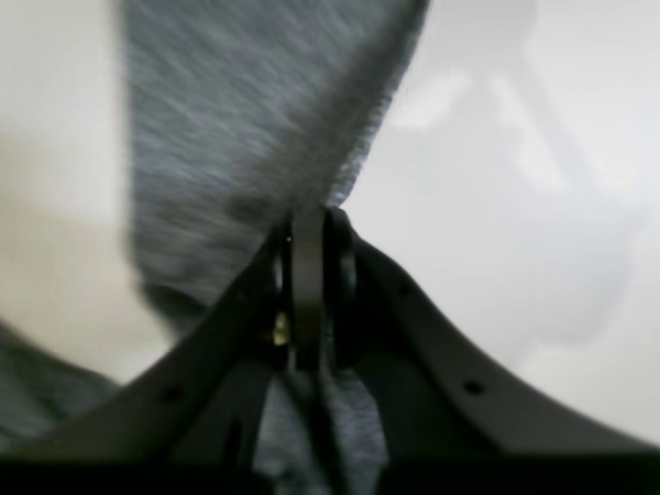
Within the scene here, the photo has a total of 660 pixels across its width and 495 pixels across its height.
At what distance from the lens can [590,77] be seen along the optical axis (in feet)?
0.536

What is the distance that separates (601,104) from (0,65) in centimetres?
26.0

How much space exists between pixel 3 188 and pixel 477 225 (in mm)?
221

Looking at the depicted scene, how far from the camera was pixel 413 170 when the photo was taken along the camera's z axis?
0.173 meters

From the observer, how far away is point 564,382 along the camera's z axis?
0.206 meters

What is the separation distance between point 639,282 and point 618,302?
0.013 metres

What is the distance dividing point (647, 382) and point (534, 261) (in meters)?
0.099

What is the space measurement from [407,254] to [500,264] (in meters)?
0.046

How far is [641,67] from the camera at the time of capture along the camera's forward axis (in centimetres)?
16.2

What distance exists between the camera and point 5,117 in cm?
16.1

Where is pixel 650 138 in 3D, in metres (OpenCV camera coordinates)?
(0.143, -0.049, 0.171)

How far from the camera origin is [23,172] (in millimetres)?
167

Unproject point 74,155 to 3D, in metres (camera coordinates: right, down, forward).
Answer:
(-0.114, -0.041, 0.165)

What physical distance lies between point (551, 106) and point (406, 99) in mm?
64

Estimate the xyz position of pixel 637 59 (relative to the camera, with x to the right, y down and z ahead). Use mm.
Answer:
(130, -80, 161)

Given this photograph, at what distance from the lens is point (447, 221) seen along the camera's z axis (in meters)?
0.180

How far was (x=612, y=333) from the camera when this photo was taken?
0.198 metres

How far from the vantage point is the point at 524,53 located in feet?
0.525
